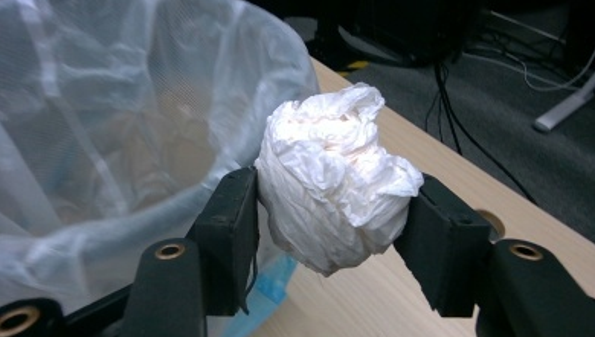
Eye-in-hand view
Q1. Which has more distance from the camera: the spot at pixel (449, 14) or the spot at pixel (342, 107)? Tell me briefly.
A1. The spot at pixel (449, 14) is the more distant one.

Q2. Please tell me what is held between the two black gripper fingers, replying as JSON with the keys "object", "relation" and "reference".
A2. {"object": "crumpled white wad", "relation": "between", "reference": "black gripper fingers"}

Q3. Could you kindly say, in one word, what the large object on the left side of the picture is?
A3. Bin

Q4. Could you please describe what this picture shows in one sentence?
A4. A black two-fingered gripper holds a crumpled white wad of paper or tissue beside a bin with a translucent liner, above a light wooden surface.

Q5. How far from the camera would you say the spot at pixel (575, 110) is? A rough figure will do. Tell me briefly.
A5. The camera is 1517 mm from the spot at pixel (575, 110).

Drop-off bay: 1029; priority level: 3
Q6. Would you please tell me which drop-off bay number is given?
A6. Bay 1029

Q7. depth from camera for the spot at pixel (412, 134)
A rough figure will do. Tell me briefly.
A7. I'd say 541 mm.

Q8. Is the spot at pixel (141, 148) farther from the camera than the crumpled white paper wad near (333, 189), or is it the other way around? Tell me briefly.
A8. It's the spot at pixel (141, 148).

